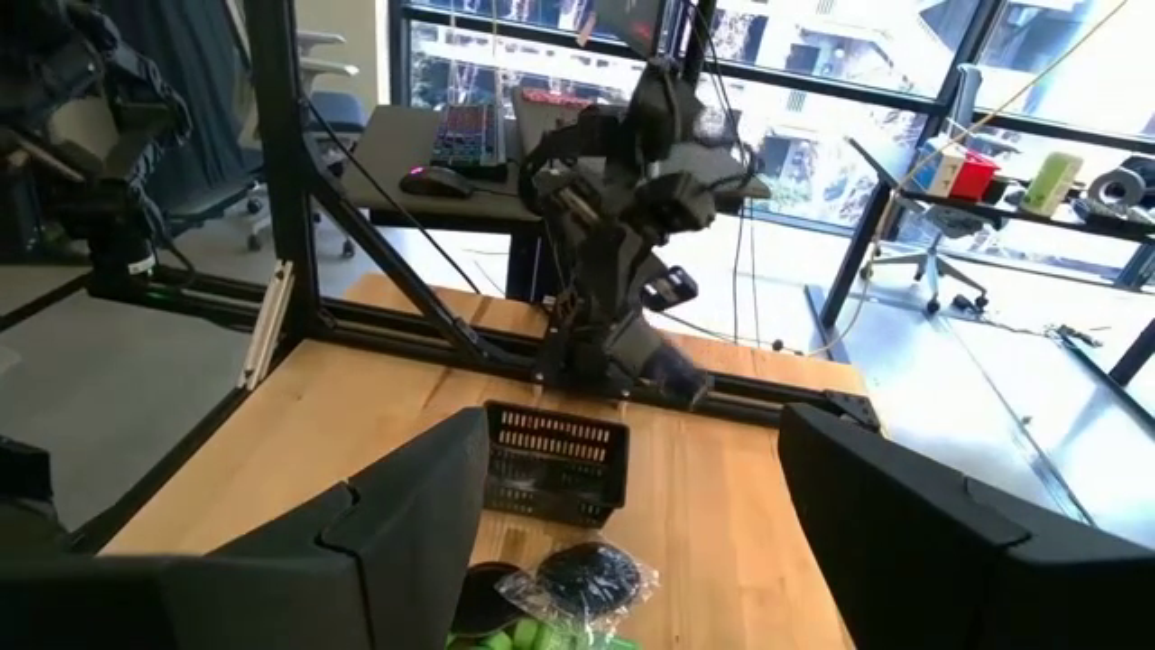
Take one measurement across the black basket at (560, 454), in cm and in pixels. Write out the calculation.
True size ≈ 10.9 cm
Edges: (543, 517), (562, 414)
Size in the image = √((562 − 543)² + (517 − 414)²) = 105 px
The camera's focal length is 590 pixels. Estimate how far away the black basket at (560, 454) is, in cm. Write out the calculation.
Distance from the camera = focal length × true size ÷ size in the image = 590 × 10.9 ÷ 105 = 61.2 cm
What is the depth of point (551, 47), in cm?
325.9
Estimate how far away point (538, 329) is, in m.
0.826
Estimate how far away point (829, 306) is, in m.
2.685
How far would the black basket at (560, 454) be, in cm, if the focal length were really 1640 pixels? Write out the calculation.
Distance from the camera = focal length × true size ÷ size in the image = 1640 × 10.9 ÷ 105 = 170.2 cm
